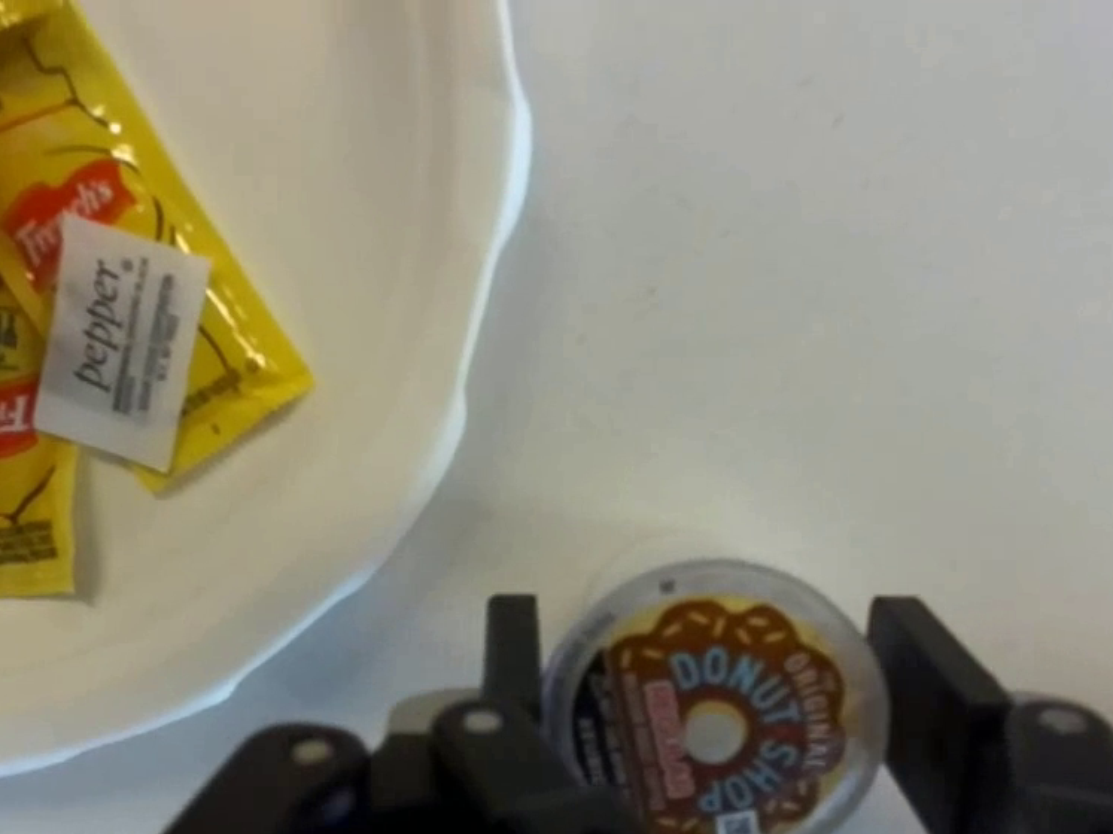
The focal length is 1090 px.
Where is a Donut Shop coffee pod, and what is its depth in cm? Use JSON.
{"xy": [712, 679], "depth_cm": 15.4}
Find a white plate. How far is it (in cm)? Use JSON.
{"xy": [343, 116], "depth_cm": 17.5}
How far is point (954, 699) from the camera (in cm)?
13.4
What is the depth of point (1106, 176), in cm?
17.9
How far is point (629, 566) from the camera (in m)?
0.196
